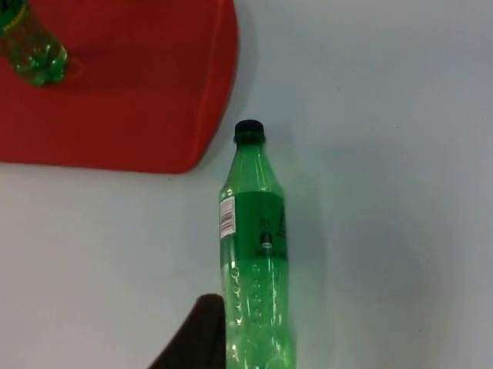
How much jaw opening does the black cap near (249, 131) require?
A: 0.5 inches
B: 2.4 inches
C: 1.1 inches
C
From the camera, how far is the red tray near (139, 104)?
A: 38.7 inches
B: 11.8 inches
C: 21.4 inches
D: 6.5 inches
C
